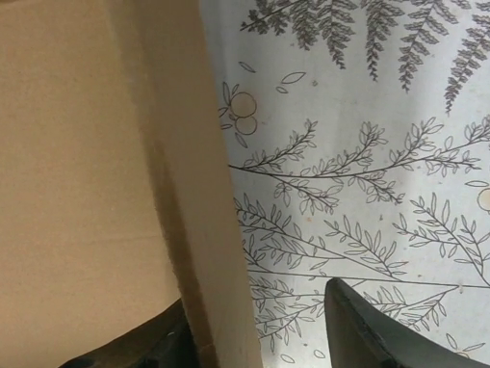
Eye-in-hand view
**Question:** What's the fingertip-to-target distance if the target is the box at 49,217 in cm?
**Answer:** 9.9 cm.

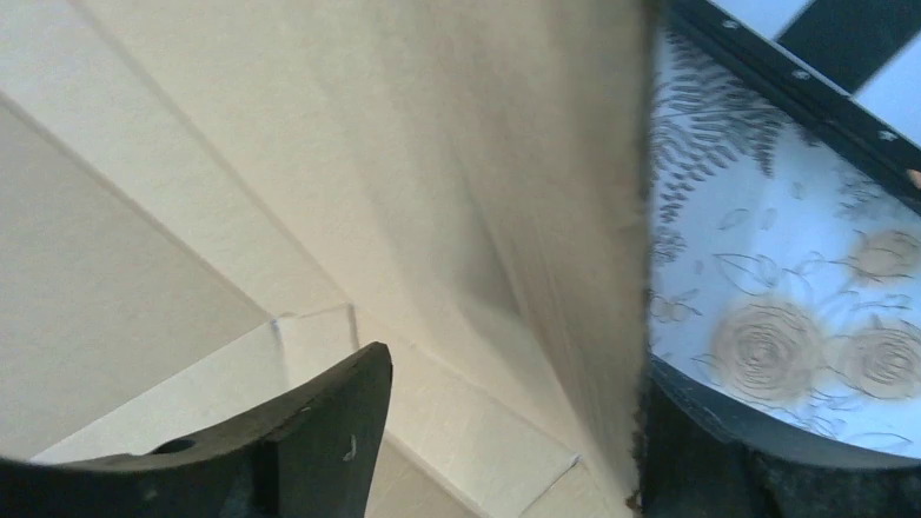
**Question:** What's the fingertip-to-target distance if the target is the checkered board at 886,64 in cm?
**Answer:** 16.4 cm.

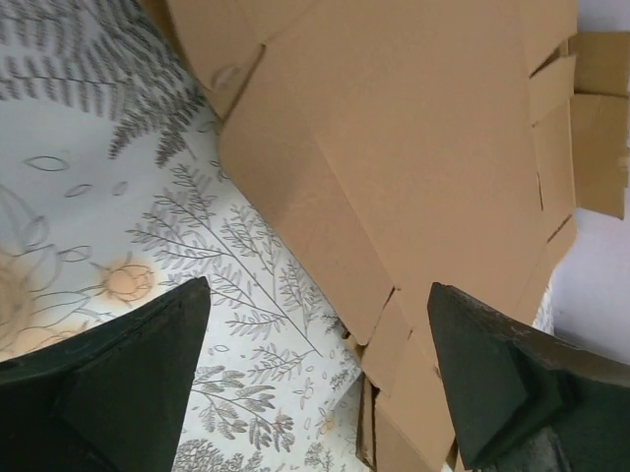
**Question:** What's the fingertip-to-target distance if the target is the box at 419,149 in cm?
**Answer:** 17.3 cm.

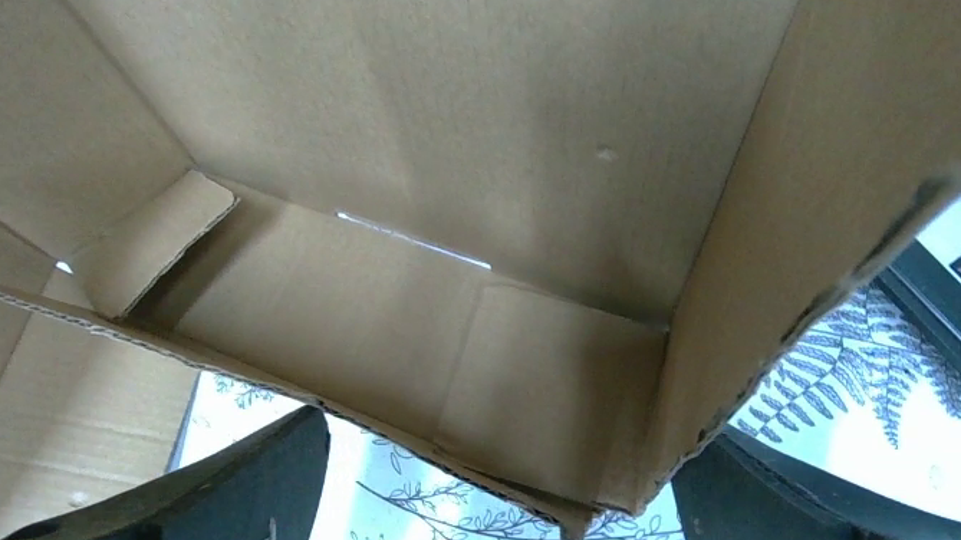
**Question:** What's the fingertip-to-target distance if the target is the box at 486,213 in cm?
**Answer:** 6.0 cm.

